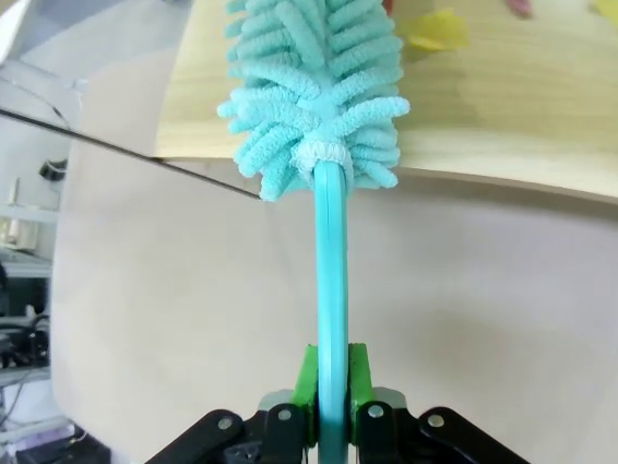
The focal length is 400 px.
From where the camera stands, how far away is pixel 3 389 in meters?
1.426

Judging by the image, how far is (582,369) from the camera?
0.275 meters

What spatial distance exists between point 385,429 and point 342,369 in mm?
26

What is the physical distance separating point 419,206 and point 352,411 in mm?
267

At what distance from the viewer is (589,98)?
0.525 ft

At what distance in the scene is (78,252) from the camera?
53.8cm

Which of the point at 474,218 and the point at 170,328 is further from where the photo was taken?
the point at 170,328

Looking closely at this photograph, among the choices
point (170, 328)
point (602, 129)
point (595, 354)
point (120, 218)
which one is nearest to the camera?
point (602, 129)

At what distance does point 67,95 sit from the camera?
1.963 meters

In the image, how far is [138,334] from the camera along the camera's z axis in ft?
1.546

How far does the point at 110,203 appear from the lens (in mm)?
513

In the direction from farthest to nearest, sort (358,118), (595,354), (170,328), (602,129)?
(170,328), (595,354), (602,129), (358,118)

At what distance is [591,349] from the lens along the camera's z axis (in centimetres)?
27.4

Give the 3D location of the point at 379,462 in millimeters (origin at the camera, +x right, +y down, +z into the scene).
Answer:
(17, 54, 82)

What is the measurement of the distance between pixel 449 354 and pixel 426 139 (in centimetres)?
21.6

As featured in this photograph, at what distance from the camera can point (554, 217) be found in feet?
0.984

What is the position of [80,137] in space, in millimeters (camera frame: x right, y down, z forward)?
(-139, -59, 209)

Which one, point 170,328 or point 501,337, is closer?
point 501,337

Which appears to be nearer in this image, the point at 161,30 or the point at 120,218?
the point at 120,218

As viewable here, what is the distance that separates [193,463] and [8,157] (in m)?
3.149

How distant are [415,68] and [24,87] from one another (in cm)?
318.1

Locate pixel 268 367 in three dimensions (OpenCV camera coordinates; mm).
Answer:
(-43, 141, 395)

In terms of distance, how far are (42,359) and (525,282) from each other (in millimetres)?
2132
